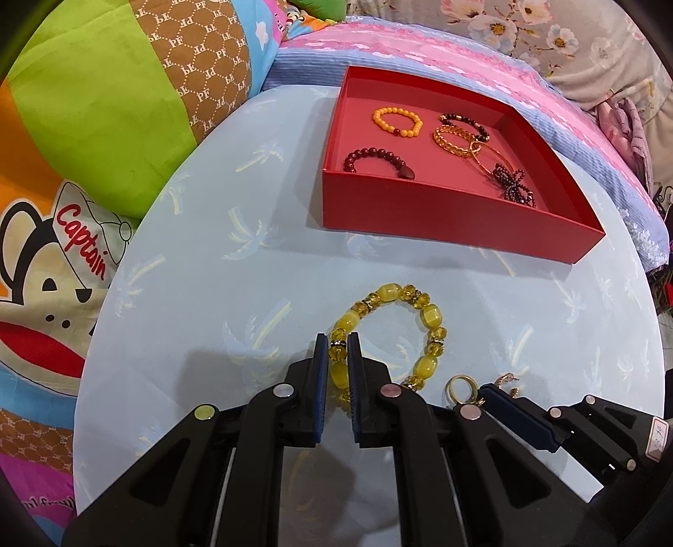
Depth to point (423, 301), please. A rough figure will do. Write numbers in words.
six inches
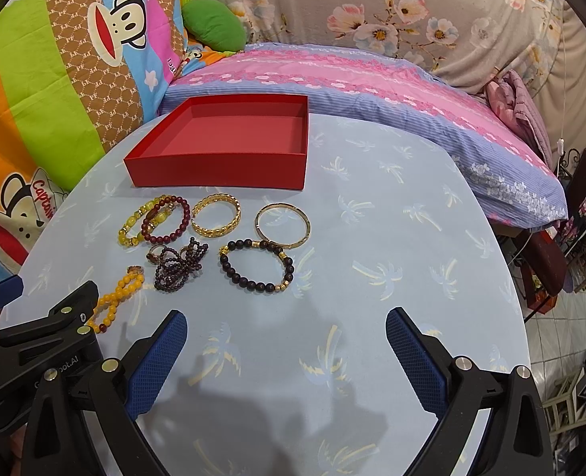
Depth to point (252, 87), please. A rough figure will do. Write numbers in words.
nineteen inches
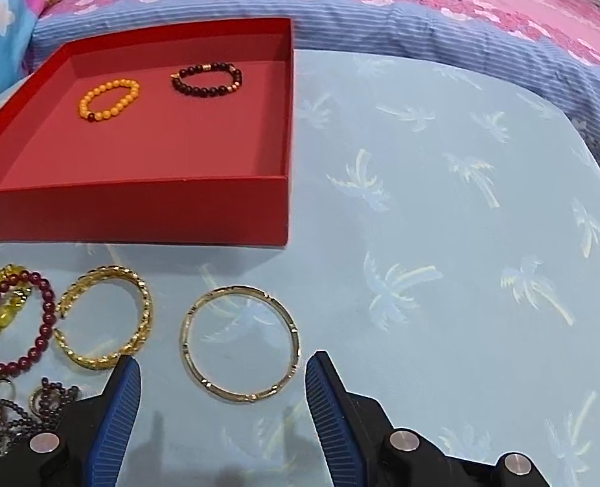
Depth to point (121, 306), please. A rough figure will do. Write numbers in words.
eight inches
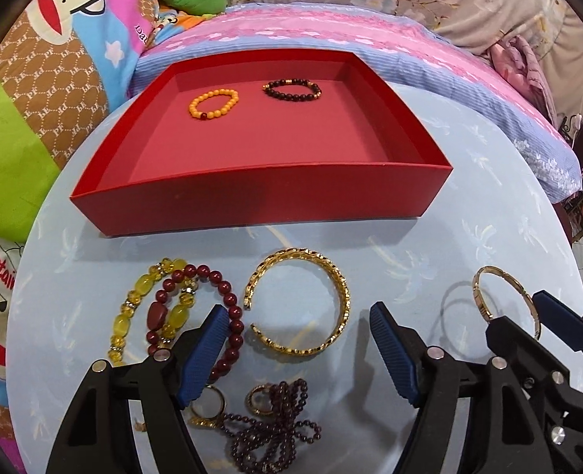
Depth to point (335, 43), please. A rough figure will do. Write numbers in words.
twelve inches
